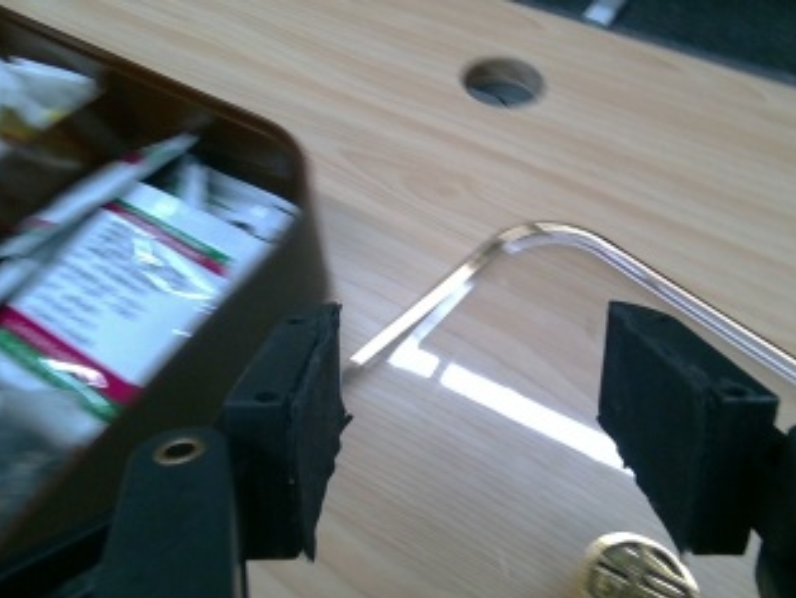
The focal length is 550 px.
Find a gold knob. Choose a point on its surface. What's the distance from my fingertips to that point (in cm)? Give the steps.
Where the fingertips would meet: pixel (468, 336), depth ≈ 11.2 cm
Gold knob: pixel (635, 573), depth ≈ 15.9 cm
Forward = object depth − fingertip depth = 15.9 − 11.2 = 4.7 cm
Right of the fingertips ≈ 5.2 cm
Down from the fingertips ≈ 7.2 cm
Distance = √(forward² + right² + down²) = √(4.7² + 5.2² + 7.2²) = 10.0 cm
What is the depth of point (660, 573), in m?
0.158
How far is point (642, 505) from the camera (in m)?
0.196
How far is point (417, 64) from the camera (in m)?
0.337
